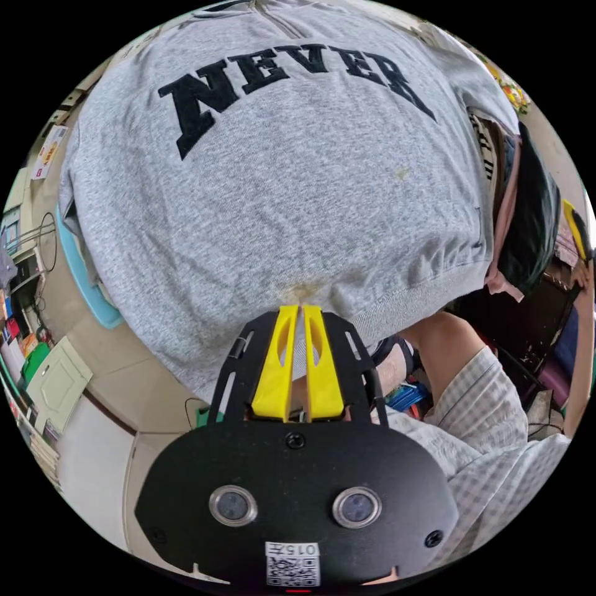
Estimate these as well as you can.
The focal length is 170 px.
Work out how much farther the spot at pixel (380, 359) lies from the camera than the spot at pixel (230, 280) does. Report lengths in centimeters. Digits only.
37.7
Depth to the spot at pixel (329, 318), please. Report lengths in centimeters. Digits only.
10.7
Is the spot at pixel (341, 267) out past 9 cm from the camera? Reply YES or NO.
YES
Depth estimate for the spot at pixel (356, 320), please. Report lengths in centimeters. Digits only.
16.4
